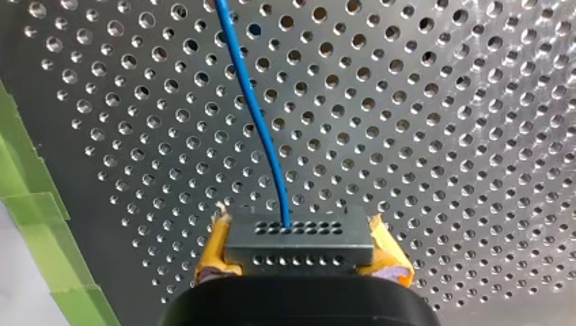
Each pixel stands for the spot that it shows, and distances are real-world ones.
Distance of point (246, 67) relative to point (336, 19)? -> Approx. 2.4 inches
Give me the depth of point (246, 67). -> Approx. 10.0 inches
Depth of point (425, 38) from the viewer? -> Approx. 9.8 inches
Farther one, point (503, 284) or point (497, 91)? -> Point (503, 284)
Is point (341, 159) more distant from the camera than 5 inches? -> Yes
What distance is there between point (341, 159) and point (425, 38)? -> Approx. 3.7 inches
